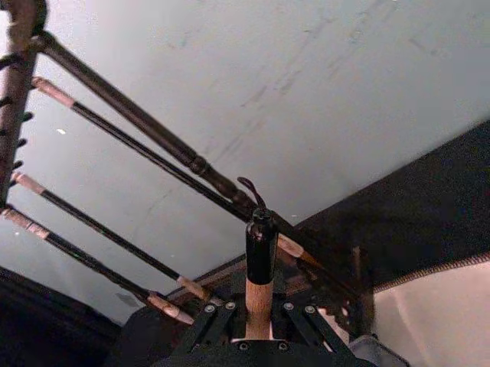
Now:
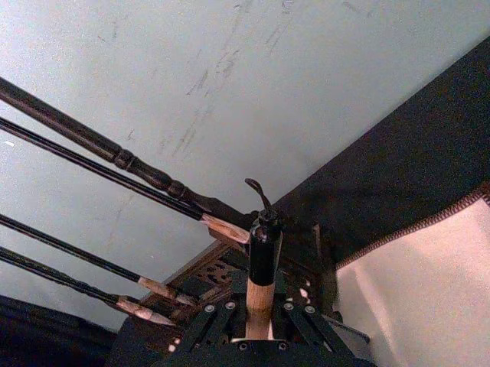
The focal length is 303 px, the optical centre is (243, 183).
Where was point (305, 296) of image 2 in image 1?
[346, 315]
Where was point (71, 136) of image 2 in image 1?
[155, 138]
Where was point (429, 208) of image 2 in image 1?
[480, 246]
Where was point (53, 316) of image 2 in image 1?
[64, 300]
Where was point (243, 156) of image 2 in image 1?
[284, 170]
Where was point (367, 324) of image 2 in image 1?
[405, 348]
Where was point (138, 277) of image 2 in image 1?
[178, 275]
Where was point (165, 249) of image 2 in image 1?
[188, 250]
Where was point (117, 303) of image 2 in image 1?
[148, 298]
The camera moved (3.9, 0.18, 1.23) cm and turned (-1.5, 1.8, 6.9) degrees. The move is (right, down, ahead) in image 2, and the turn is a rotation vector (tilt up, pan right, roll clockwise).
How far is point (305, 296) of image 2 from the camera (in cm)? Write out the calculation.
Same point in image 1: (346, 315)
Lens distortion: small
With the camera's turn undone = (346, 315) rotated by (1.5, -1.8, -6.9) degrees = (349, 292)
Disparity in x = 349 - 305 = 44 px
Pixels from centre = 349 - 243 = 106 px
Depth = (focal length × move right - pixels from centre × move ahead) / disparity = (303 × 3.9 - 106 × 1.23) / 44 = (1181.7 - 130.38) / 44 = 1051.32 / 44 = 23.9 cm
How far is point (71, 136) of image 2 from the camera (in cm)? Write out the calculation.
Same point in image 1: (155, 138)
Lens distortion: small
With the camera's turn undone = (155, 138) rotated by (1.5, -1.8, -6.9) degrees = (139, 141)
Disparity in x = 139 - 71 = 68 px
Pixels from centre = 139 - 243 = -104 px
Depth = (focal length × move right - pixels from centre × move ahead) / disparity = (303 × 3.9 - (-104) × 1.23) / 68 = (1181.7 - (-127.92)) / 68 = 1309.62 / 68 = 19.3 cm
